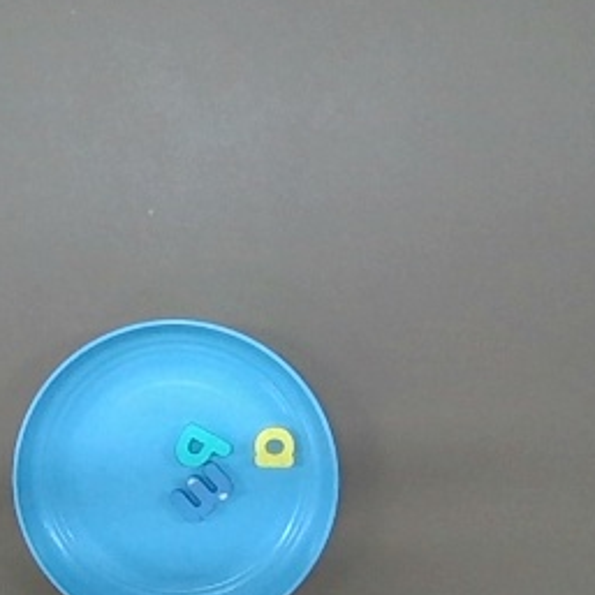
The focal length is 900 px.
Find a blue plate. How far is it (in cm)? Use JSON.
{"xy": [177, 526], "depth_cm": 56.6}
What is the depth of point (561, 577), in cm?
57.4
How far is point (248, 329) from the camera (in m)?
0.56
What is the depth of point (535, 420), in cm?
56.5
